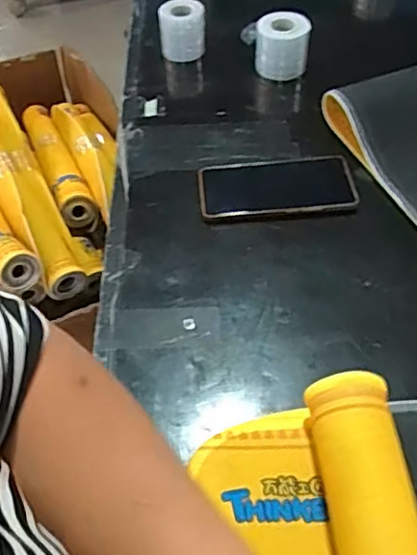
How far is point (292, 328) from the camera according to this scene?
567 millimetres

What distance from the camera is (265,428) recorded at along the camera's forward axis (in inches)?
18.71

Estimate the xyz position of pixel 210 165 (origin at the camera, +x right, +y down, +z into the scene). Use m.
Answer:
(0.002, -0.132, 0.695)

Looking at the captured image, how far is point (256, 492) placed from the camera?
44.2 cm

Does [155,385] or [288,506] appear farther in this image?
[155,385]

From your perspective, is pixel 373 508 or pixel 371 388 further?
pixel 371 388

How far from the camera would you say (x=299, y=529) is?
430mm

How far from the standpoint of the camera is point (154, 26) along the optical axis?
0.850 m

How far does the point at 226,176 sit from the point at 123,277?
0.581 feet

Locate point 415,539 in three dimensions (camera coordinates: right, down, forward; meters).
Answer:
(0.120, 0.152, 0.375)

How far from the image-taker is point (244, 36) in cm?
78.4

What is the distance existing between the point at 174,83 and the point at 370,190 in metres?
0.332

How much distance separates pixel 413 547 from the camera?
374 millimetres

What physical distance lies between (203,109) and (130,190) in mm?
167

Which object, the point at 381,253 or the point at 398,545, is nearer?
the point at 398,545

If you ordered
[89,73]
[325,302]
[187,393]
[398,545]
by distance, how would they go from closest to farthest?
1. [398,545]
2. [187,393]
3. [325,302]
4. [89,73]

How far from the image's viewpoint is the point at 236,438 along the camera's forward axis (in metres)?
0.467

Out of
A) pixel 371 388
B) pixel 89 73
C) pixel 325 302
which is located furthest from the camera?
pixel 89 73

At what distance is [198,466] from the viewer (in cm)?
45.2

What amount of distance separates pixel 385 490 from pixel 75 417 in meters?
0.196

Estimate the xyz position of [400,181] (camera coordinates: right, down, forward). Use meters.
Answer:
(0.199, -0.101, 0.631)

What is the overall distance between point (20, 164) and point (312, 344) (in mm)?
664
